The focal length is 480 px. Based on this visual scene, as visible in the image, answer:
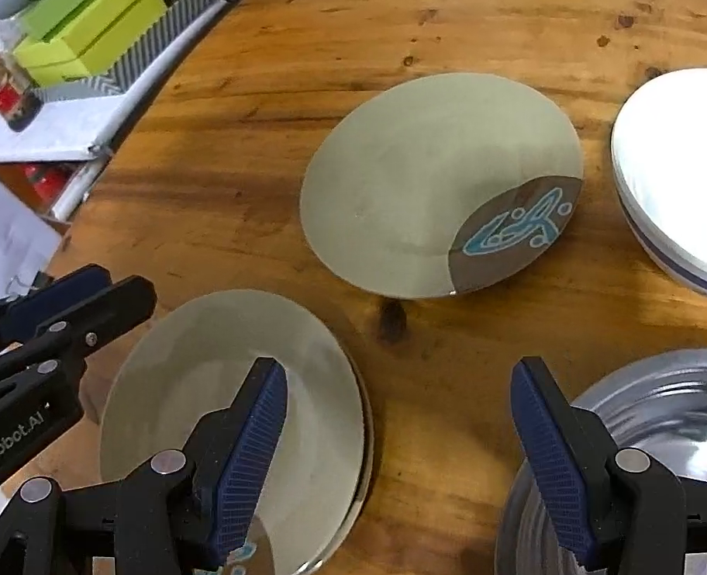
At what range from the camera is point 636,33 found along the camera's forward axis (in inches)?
10.04

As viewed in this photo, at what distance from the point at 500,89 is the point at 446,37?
0.102 m

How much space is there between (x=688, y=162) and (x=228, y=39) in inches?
17.53

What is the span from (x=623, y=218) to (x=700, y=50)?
0.163 m

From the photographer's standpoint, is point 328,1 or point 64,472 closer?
point 64,472

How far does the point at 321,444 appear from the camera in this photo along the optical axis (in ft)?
0.635

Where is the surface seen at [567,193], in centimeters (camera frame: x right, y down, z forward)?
(9.8, -4.2, 19.9)

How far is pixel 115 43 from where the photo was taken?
1.574ft

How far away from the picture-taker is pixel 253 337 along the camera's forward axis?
23.4 centimetres

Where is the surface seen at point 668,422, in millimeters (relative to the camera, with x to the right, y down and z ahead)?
(113, 53, 143)

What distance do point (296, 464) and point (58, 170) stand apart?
1034 mm

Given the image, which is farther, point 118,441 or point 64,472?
point 64,472

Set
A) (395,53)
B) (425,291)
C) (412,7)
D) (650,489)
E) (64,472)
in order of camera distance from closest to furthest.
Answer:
(650,489) → (425,291) → (64,472) → (395,53) → (412,7)

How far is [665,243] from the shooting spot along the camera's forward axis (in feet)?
0.436

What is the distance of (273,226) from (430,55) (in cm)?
16.7

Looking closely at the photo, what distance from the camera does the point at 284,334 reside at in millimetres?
224

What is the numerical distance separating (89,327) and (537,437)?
147mm

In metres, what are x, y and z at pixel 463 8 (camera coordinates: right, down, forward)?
(0.086, -0.222, 0.328)

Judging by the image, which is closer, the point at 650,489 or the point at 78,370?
the point at 650,489

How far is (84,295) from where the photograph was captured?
192mm

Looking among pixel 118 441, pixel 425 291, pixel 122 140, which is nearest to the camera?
pixel 425 291

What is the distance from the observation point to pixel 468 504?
175 mm

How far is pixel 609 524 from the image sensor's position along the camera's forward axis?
0.211ft
